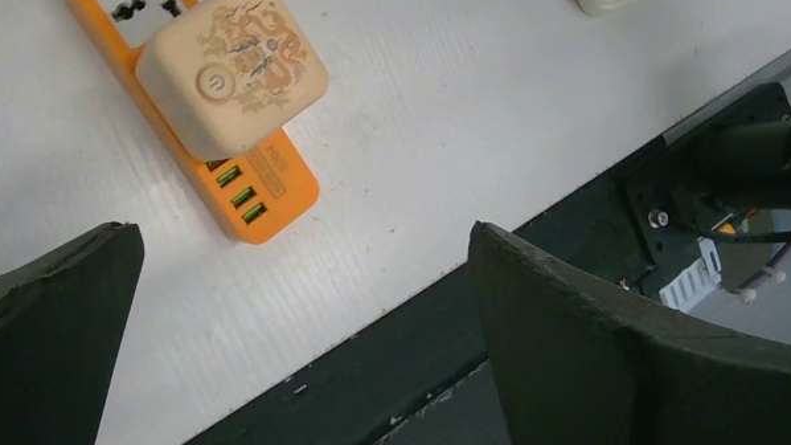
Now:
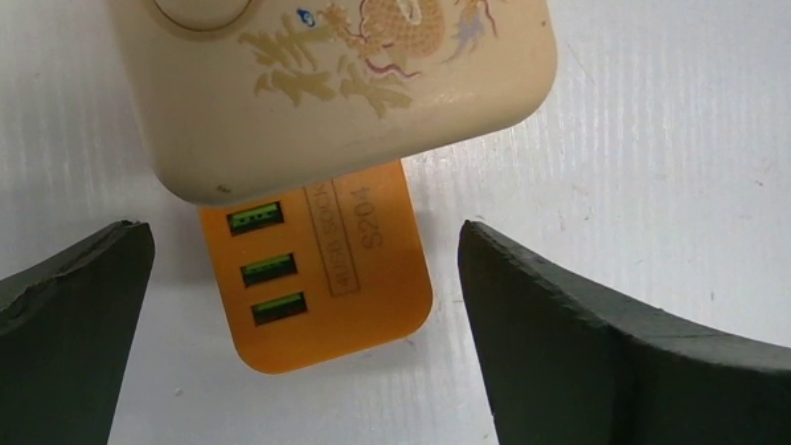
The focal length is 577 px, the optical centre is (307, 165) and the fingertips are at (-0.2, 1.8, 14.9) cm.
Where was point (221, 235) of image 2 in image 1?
[217, 189]
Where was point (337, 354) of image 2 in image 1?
[284, 226]
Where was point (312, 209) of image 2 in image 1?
[252, 162]
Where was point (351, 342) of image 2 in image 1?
[289, 218]
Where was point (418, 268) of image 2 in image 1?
[307, 173]
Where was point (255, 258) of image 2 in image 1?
[235, 194]
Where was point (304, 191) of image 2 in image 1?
[245, 155]
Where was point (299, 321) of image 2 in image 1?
[264, 216]
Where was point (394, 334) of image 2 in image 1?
[306, 208]
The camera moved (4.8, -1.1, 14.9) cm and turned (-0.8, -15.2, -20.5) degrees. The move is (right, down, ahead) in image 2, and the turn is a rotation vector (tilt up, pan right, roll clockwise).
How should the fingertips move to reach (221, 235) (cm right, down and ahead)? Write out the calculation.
Same point in image 1: (217, 189)
Lens distortion: small
Without the rotation = (217, 189) rotated by (0.8, 15.2, 20.5) degrees = (367, 175)
Parallax in x = 367 - 221 = 146 px
Pixels from centre = 367 - 307 = 60 px
Depth = (focal length * move right - pixels from centre * move ahead) / parallax = (577 * 4.8 - 60 * 14.9) / 146 = (2769.6 - 894) / 146 = 1875.6 / 146 = 12.8 cm
Right of the camera = (x - centre x) * depth / focal length = (221 - 307) * 12.8 / 577 = -1.9 cm
Down from the camera = (y - centre y) * depth / focal length = (235 - 165) * 12.8 / 577 = 1.6 cm
From the fingertips = (right, down, depth) - fingertips = (-1.9, 1.6, 12.8) - (-0.2, 1.8, 14.9) = (-1.7, -0.2, -2.1) cm
Between the fingers? maybe
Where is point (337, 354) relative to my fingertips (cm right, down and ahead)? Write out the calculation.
Same point in image 1: (284, 226)
Lens distortion: small
Without the rotation = (284, 226) rotated by (0.8, 15.2, 20.5) degrees = (417, 235)
Parallax in y = 235 - 354 = -119 px
Pixels from centre = 235 - 165 = 70 px
Depth = (focal length * move down - pixels from centre * move ahead) / parallax = (577 * (-1.1) - 70 * 14.9) / (-119) = (-634.7 - 1043) / (-119) = -1677.7 / (-119) = 14.1 cm
Right of the camera = (x - centre x) * depth / focal length = (337 - 307) * 14.1 / 577 = 0.7 cm
Down from the camera = (y - centre y) * depth / focal length = (354 - 165) * 14.1 / 577 = 4.6 cm
From the fingertips = (right, down, depth) - fingertips = (0.7, 4.6, 14.1) - (-0.2, 1.8, 14.9) = (0.9, 2.8, -0.8) cm
Between the fingers? maybe
